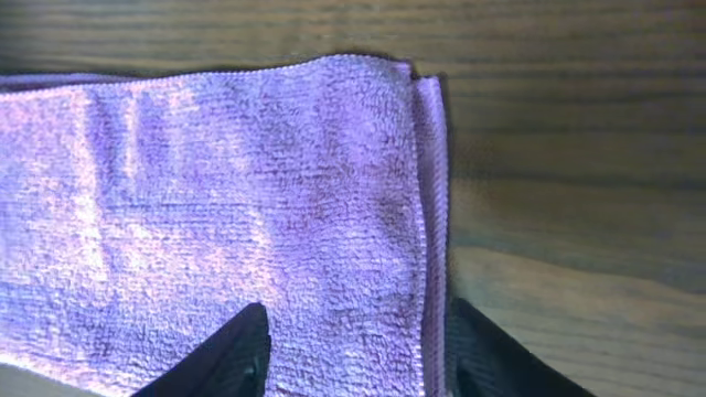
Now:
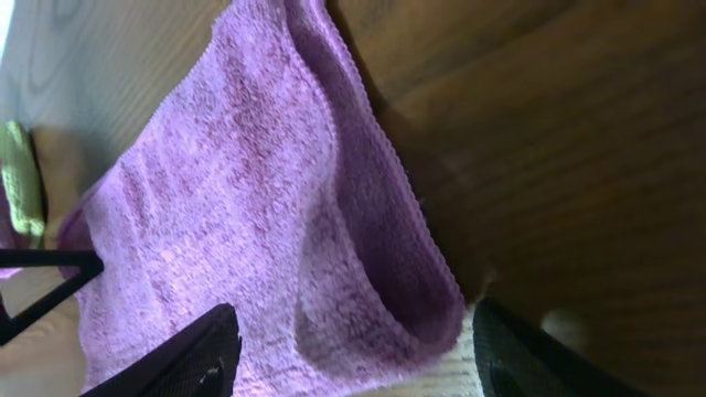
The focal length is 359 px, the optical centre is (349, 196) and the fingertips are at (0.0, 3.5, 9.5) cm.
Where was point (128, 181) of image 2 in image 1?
[101, 121]
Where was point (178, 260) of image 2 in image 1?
[152, 242]
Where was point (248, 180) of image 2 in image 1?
[299, 234]
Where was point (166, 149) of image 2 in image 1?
[187, 128]
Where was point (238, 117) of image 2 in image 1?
[319, 181]
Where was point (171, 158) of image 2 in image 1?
[191, 141]
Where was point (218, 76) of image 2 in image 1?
[312, 125]
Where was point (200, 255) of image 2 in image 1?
[188, 251]
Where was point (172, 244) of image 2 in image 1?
[152, 224]
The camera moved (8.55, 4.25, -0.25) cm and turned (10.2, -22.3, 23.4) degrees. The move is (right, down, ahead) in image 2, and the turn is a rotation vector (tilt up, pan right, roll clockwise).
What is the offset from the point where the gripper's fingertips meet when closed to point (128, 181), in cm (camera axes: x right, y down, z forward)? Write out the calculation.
In image 1: (101, 121)
Lens distortion: small
With the camera's turn undone = (101, 121) rotated by (-10.2, 22.3, -23.4) degrees = (272, 254)
Parallax in x = 272 − 128 = 144 px
Pixels from centre = 272 − 349 = -77 px
Depth = (focal length × move right − pixels from centre × move ahead) / parallax = (359 × 8.55 − (-77) × (-0.25)) / 144 = (3069.45 − 19.25) / 144 = 3050.2 / 144 = 21.2 cm
Right of the camera = (x − centre x) × depth / focal length = (128 − 349) × 21.2 / 359 = -13.1 cm
Down from the camera = (y − centre y) × depth / focal length = (181 − 196) × 21.2 / 359 = -0.9 cm
Offset = (right, down, depth) − fingertips = (-13.1, -0.9, 21.2) − (0.0, 3.5, 9.5) = (-13.1, -4.4, 11.7) cm
Between the fingers? no
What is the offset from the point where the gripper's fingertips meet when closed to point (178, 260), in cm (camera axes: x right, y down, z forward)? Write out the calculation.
In image 1: (152, 242)
Lens distortion: small
With the camera's turn undone = (152, 242) rotated by (-10.2, 22.3, -23.4) degrees = (343, 343)
Parallax in x = 343 − 178 = 165 px
Pixels from centre = 343 − 349 = -6 px
Depth = (focal length × move right − pixels from centre × move ahead) / parallax = (359 × 8.55 − (-6) × (-0.25)) / 165 = (3069.45 − 1.5) / 165 = 3067.95 / 165 = 18.6 cm
Right of the camera = (x − centre x) × depth / focal length = (178 − 349) × 18.6 / 359 = -8.9 cm
Down from the camera = (y − centre y) × depth / focal length = (260 − 196) × 18.6 / 359 = 3.3 cm
Offset = (right, down, depth) − fingertips = (-8.9, 3.3, 18.6) − (0.0, 3.5, 9.5) = (-8.9, -0.2, 9.1) cm
Between the fingers? no
